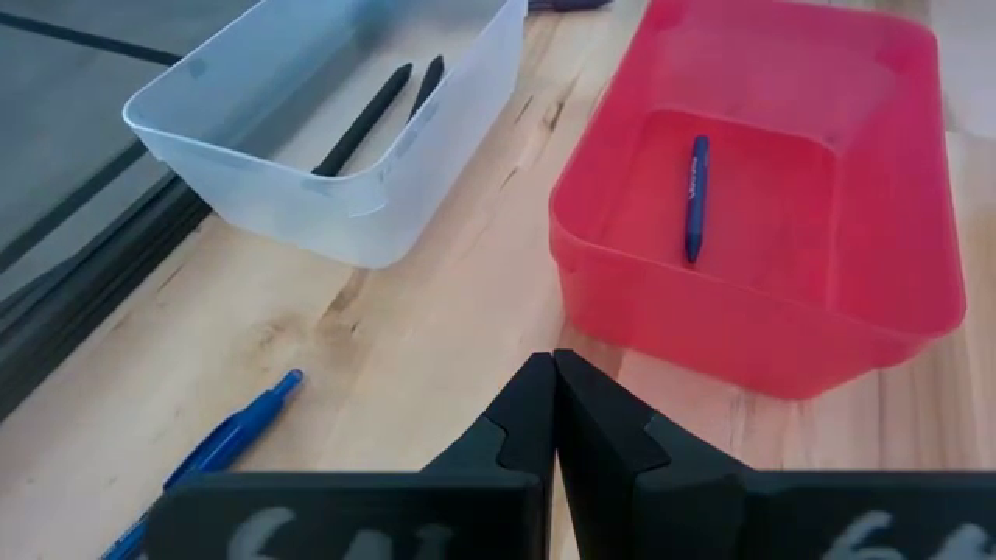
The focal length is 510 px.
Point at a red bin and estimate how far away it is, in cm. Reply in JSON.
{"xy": [763, 203], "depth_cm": 26.0}
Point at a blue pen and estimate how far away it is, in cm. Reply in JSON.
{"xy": [218, 451], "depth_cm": 18.6}
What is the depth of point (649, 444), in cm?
6.5
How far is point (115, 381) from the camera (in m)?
0.211
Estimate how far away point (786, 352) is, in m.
0.171
